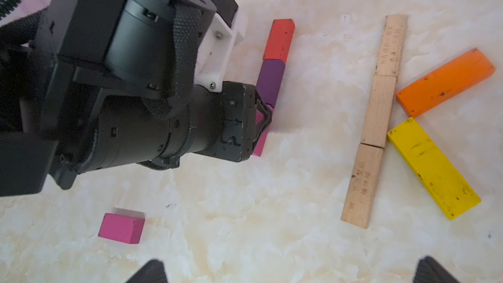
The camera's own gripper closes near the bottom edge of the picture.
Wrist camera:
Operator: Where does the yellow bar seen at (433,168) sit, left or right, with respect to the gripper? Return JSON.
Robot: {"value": "right"}
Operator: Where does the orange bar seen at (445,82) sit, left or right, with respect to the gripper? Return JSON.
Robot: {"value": "right"}
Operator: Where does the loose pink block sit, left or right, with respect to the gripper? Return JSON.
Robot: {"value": "left"}
